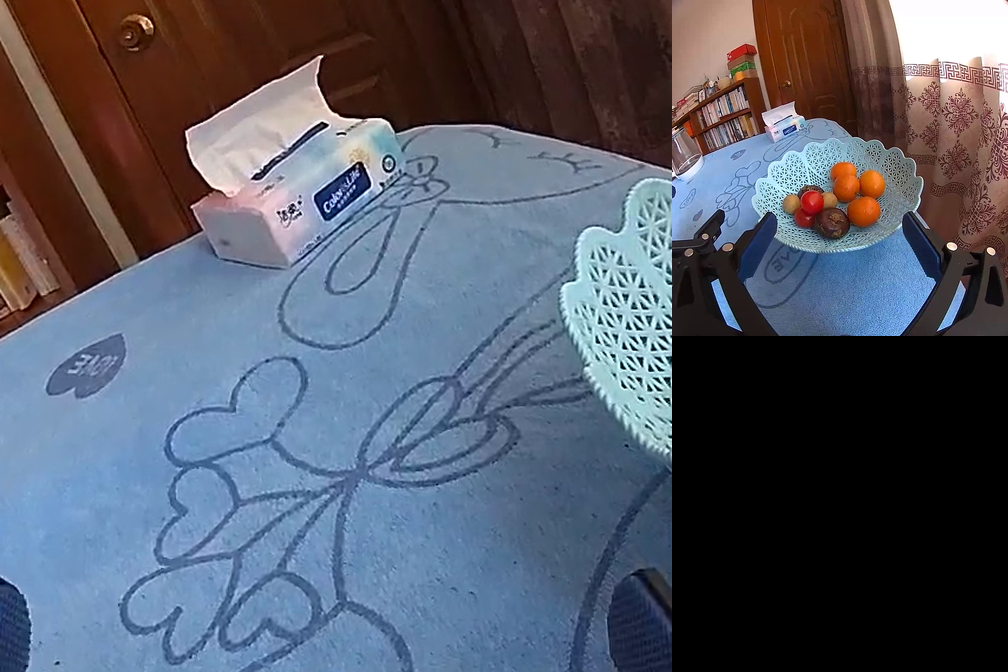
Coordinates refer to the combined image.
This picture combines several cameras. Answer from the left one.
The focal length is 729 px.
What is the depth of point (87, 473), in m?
0.355
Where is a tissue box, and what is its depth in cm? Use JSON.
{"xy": [297, 196], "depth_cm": 45.9}
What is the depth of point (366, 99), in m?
1.344
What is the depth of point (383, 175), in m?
0.499
